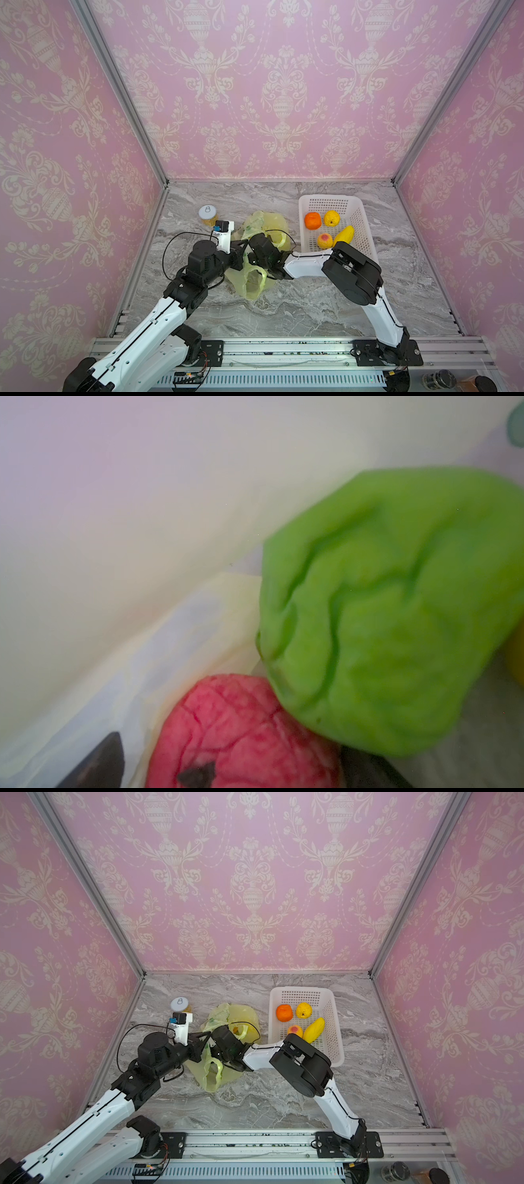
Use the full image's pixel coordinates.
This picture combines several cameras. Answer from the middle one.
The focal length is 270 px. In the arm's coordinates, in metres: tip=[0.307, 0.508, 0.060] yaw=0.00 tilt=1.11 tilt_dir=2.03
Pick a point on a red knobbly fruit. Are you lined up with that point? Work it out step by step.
Red knobbly fruit: pixel (239, 772)
Spot straight below the gripper: (227, 745)
Error right in the picture ≈ 0.016 m
Error up in the picture ≈ -0.005 m
Picture right, in the arm's axes = (cos(yaw), sin(yaw)) = (cos(0.00), sin(0.00)) = (1.000, 0.000)
Picture up, in the arm's axes = (-sin(yaw), cos(yaw)) = (0.000, 1.000)
Move = error right × picture right + error up × picture up = 0.016 × (1.000, 0.000) + (-0.005) × (0.000, 1.000) = (0.016, -0.005) m
Goal = tip + move = (0.307, 0.508) + (0.016, -0.005) = (0.323, 0.503) m
Distance to move = √(0.016² + (-0.005)²) = 0.017 m
Lined up (within 0.02 m)? 0.017 < 0.02, so yes
